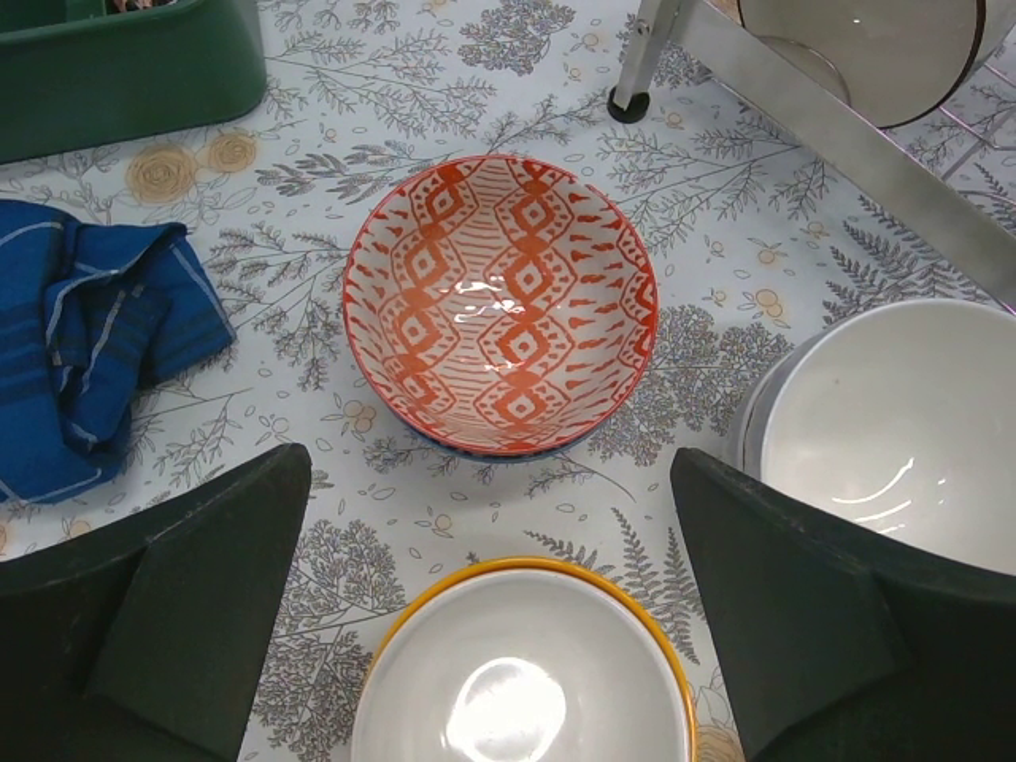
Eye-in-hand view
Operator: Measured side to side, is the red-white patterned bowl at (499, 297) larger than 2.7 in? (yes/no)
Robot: Yes.
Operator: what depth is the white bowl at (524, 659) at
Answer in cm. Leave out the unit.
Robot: 25.5
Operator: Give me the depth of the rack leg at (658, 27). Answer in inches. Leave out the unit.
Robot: 11.5
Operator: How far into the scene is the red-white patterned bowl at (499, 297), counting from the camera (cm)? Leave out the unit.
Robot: 27.7
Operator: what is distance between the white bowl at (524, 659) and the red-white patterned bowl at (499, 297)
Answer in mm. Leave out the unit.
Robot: 154
